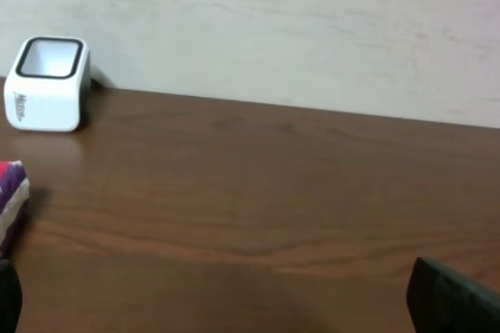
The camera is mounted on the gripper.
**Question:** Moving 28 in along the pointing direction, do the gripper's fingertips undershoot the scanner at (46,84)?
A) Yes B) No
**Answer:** B)

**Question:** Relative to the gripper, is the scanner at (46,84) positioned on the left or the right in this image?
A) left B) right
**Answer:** A)

